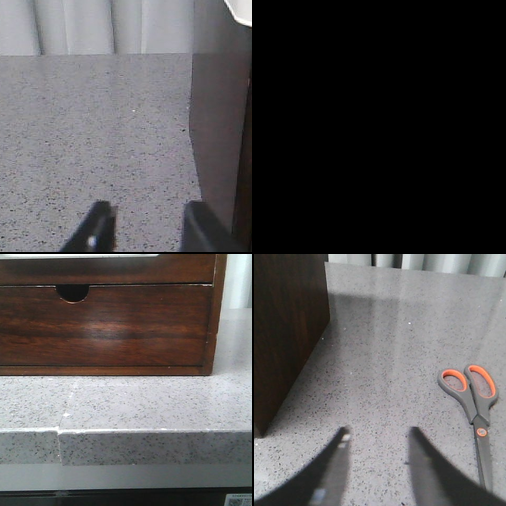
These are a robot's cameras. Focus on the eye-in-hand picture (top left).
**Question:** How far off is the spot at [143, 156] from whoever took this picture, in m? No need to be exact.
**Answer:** 0.51 m

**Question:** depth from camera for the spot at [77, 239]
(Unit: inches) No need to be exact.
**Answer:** 4 in

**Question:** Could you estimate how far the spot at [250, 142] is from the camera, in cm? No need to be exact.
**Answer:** 26 cm

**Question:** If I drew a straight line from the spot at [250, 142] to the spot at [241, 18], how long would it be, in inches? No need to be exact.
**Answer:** 3 in

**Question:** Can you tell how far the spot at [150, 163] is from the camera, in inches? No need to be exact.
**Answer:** 20 in

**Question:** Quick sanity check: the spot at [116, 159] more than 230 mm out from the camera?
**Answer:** yep

